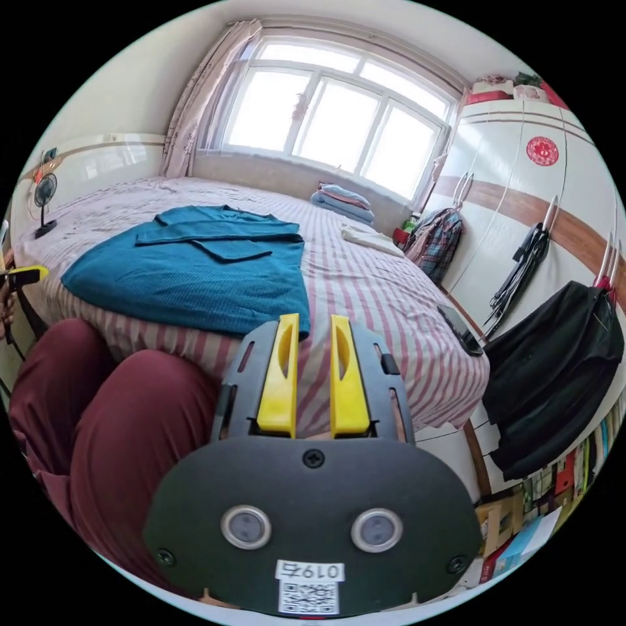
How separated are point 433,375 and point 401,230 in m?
2.403

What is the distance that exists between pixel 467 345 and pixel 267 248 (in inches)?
25.90

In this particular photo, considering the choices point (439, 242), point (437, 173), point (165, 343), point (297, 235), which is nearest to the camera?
point (165, 343)

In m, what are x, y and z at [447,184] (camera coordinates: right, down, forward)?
(1.509, -1.527, 1.437)

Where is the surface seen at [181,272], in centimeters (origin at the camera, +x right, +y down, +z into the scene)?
(-25.4, -8.6, 28.7)

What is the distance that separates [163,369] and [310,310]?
25.1cm

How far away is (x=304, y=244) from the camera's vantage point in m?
0.603

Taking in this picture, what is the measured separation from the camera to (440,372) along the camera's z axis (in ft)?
1.151

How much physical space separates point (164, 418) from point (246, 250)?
0.430 meters

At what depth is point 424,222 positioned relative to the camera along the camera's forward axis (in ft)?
5.305

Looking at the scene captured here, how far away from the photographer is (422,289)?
24.81 inches

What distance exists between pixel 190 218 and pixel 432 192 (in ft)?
8.562

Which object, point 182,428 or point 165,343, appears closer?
point 182,428

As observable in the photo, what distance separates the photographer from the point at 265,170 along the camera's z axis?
71.49 inches

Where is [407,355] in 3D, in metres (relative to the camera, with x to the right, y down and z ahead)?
(0.187, 0.074, 0.340)

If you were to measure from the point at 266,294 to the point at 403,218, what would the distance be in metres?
2.677

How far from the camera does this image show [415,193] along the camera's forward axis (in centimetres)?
210.4

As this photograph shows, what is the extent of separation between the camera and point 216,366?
263 millimetres

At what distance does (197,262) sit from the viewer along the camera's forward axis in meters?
0.340

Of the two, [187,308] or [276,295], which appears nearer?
[187,308]

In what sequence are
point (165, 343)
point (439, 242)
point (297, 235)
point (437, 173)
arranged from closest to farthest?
point (165, 343) → point (297, 235) → point (439, 242) → point (437, 173)

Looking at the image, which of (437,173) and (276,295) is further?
(437,173)

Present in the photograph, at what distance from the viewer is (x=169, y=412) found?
15.1 centimetres
